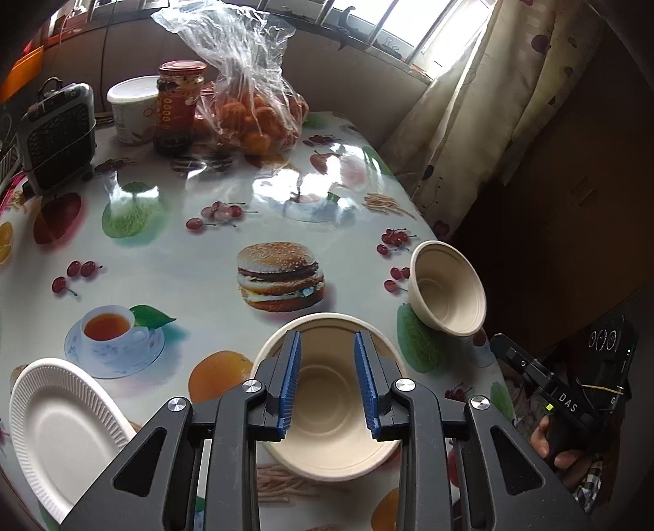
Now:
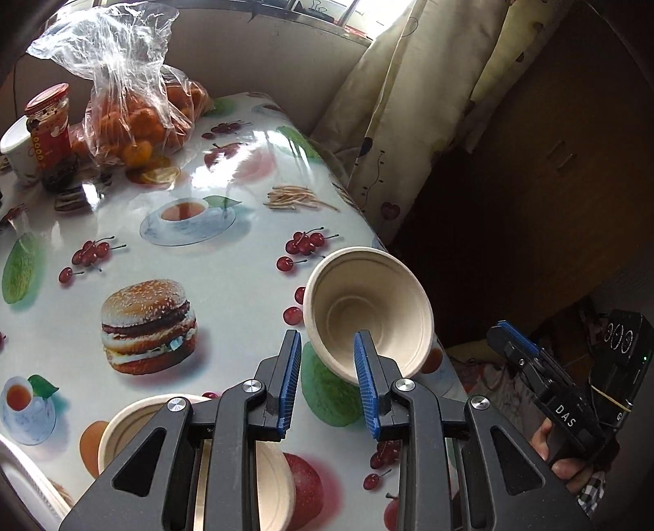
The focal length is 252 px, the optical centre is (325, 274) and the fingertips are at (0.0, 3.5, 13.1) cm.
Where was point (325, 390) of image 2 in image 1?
[412, 342]
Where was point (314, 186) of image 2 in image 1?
[396, 197]
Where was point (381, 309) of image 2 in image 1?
[448, 291]
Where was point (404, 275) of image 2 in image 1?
[468, 268]
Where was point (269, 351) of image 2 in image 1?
[376, 308]
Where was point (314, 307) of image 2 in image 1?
[415, 278]
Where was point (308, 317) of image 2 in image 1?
[414, 280]
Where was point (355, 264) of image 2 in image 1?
[436, 254]
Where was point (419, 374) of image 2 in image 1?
[472, 344]
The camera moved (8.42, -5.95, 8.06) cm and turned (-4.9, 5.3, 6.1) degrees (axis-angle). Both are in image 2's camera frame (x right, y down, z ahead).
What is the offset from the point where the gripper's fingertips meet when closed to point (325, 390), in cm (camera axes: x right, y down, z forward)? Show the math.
Same point in image 1: (412, 342)
Lens distortion: small
Corrected for the turn = (412, 342) rotated by (4.9, -5.3, -6.1) degrees = (391, 310)
Disparity in y = 310 - 390 = -80 px
Pixels from centre = 310 - 274 = 36 px
Depth = (focal length · move down - pixels from centre · move ahead) / disparity = (252 · (-5.95) - 36 · 8.06) / (-80) = (-1499.4 - 290.16) / (-80) = -1789.56 / (-80) = 22.4 cm
Right of the camera ≈ 0.1 cm
Down from the camera ≈ 11.2 cm
From the fingertips = (right, down, depth) - fingertips = (0.1, 11.2, 22.4) - (0.0, 3.5, 13.1) = (0.1, 7.7, 9.3) cm
Between the fingers? no
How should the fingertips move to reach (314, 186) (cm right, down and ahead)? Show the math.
Same point in image 1: (396, 197)
Lens distortion: too large to triangulate
Estimated depth ≈ 33.1 cm
Right of the camera ≈ -1.4 cm
Down from the camera ≈ -12.1 cm
From the fingertips = (right, down, depth) - fingertips = (-1.4, -12.1, 33.1) - (0.0, 3.5, 13.1) = (-1.4, -15.6, 20.0) cm
Between the fingers? no
